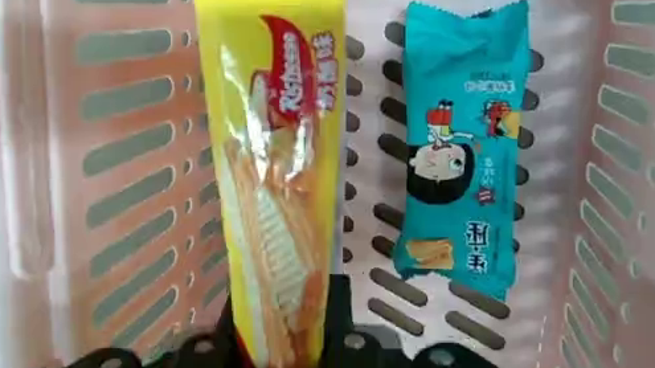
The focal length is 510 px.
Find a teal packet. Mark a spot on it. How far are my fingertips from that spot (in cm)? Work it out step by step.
Where the fingertips would meet: at (295, 297), depth ≈ 15.6 cm
Teal packet: at (467, 65), depth ≈ 20.9 cm
Forward = object depth − fingertip depth = 20.9 − 15.6 = 5.3 cm
Right of the fingertips ≈ 6.7 cm
Down from the fingertips ≈ -7.6 cm
Straight-line distance = √(forward² + right² + down²) = √(5.3² + 6.7² + (-7.6)²) = 11.4 cm
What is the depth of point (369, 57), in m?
0.249
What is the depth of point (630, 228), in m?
0.175
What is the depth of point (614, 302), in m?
0.183
